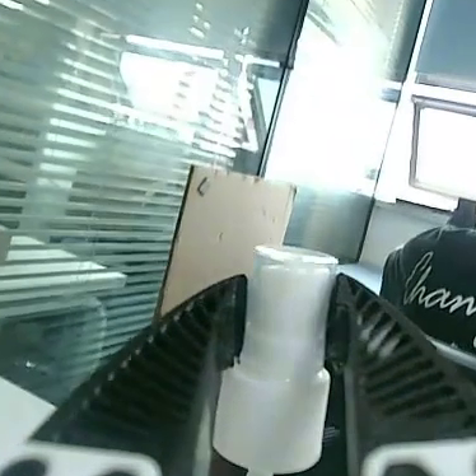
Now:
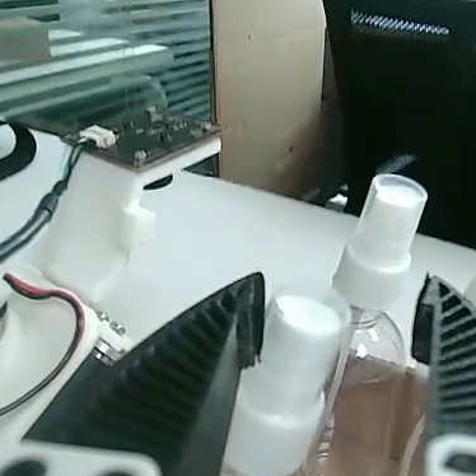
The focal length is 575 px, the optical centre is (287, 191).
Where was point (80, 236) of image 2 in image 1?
out of view
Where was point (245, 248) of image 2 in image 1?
out of view
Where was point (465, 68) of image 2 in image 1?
hidden
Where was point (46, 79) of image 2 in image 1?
out of view
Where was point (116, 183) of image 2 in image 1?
out of view
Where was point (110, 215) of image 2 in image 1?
out of view
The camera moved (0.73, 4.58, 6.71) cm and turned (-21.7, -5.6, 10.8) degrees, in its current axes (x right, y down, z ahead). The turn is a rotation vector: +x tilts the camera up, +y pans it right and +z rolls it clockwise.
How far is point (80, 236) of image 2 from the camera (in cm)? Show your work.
In image 1: out of view, so can't triangulate
Estimated depth: about 16.8 cm
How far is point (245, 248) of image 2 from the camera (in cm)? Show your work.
In image 1: out of view, so can't triangulate
Estimated depth: about 46.9 cm
